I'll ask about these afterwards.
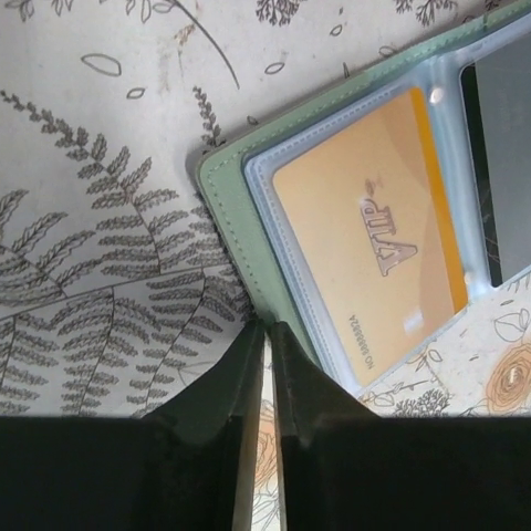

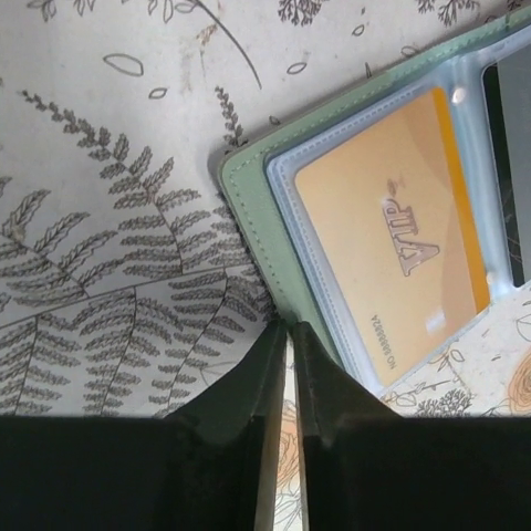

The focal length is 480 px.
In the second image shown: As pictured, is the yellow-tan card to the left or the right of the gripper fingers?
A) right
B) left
A
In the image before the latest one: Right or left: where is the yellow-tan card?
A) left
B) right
B
